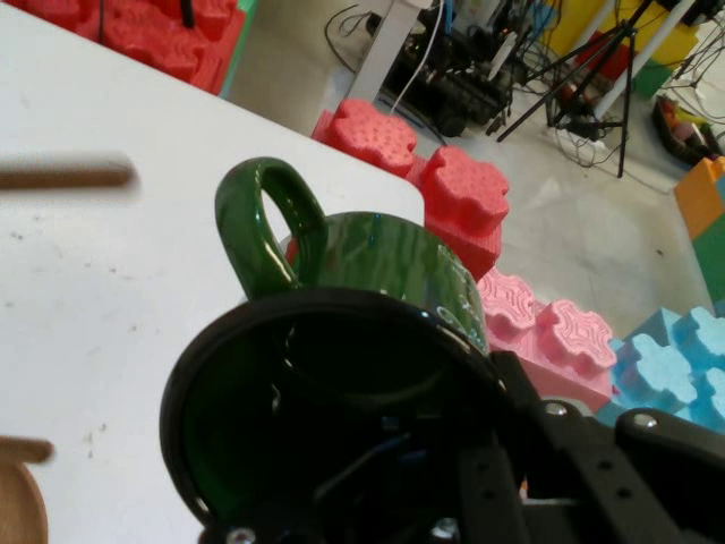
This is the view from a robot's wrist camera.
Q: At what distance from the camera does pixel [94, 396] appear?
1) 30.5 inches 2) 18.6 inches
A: 2) 18.6 inches
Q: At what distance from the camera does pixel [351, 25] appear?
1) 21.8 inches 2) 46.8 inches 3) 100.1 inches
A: 3) 100.1 inches
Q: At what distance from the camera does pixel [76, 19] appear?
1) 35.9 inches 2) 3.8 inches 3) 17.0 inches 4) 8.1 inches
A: 1) 35.9 inches
